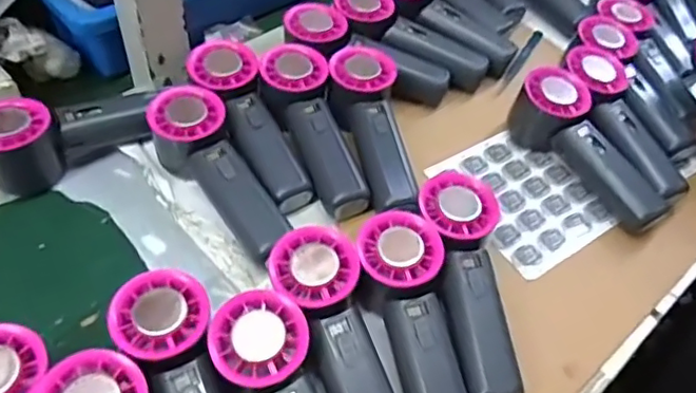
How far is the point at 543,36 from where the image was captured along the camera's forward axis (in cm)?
65.8

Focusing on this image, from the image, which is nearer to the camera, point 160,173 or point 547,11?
point 160,173

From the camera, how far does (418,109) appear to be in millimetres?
565

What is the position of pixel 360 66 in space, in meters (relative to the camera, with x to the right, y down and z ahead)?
(0.010, -0.111, 0.511)

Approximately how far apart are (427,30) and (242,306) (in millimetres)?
346

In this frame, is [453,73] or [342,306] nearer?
[342,306]

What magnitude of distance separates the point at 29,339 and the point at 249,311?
0.405 feet

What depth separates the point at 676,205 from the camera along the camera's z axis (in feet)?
1.66

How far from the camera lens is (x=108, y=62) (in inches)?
21.91

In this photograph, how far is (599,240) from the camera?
19.12 inches

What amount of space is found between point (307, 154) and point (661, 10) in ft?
1.45

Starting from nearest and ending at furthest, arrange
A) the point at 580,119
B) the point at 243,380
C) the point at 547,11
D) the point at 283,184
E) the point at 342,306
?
the point at 243,380 < the point at 342,306 < the point at 283,184 < the point at 580,119 < the point at 547,11

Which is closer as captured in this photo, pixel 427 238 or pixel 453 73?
pixel 427 238

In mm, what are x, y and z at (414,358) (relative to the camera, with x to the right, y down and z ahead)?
(41, 100, 370)

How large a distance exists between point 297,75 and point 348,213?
126mm

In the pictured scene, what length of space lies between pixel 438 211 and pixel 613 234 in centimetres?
16.9

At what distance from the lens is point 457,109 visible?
579 mm

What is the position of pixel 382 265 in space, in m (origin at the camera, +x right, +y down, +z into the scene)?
(0.023, 0.045, 0.395)

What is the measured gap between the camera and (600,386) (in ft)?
1.33

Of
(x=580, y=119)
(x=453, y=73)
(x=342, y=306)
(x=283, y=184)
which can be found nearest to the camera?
(x=342, y=306)

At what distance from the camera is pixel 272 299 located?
1.198 ft

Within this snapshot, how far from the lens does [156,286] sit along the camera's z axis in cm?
36.8

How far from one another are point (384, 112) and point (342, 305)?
176 millimetres
